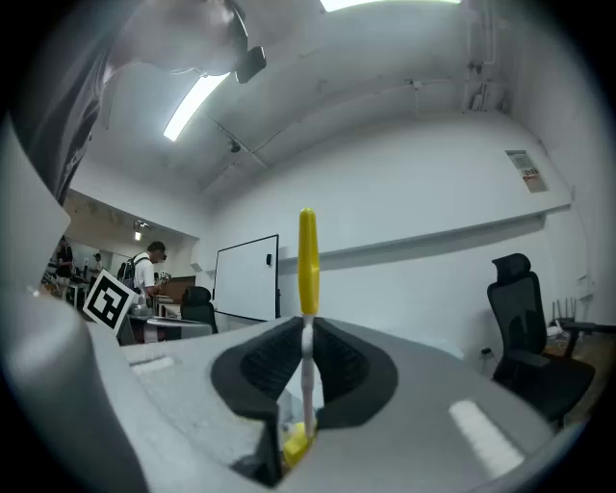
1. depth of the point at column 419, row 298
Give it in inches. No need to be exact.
The camera is 45 in from the point at column 419, row 298.
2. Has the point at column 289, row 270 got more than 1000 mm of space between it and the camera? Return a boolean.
True
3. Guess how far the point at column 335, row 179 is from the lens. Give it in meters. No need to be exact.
Its depth is about 1.75 m.
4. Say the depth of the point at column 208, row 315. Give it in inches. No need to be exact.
Around 54 in.
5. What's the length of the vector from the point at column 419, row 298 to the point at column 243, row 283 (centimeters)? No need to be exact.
The distance is about 198 cm.
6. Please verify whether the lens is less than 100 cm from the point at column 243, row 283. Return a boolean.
False
